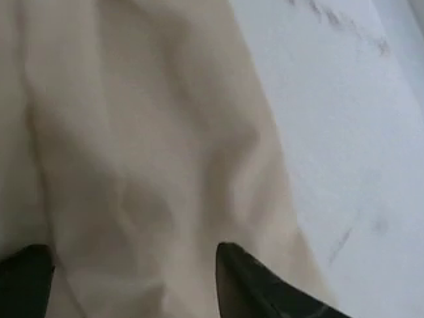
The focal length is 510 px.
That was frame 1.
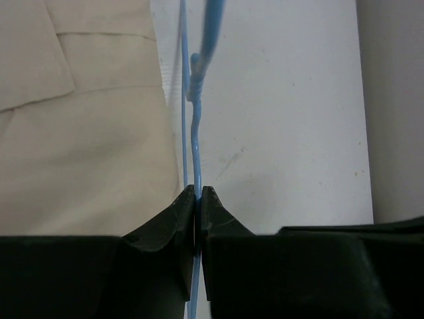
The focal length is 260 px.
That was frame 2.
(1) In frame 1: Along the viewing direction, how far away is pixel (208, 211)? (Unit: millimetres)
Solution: 165 mm.
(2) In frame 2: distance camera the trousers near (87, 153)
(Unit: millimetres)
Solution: Somewhere near 200 mm.
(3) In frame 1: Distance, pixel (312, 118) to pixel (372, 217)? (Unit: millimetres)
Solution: It's about 54 mm.
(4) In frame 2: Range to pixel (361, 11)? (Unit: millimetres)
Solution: Maybe 455 mm.
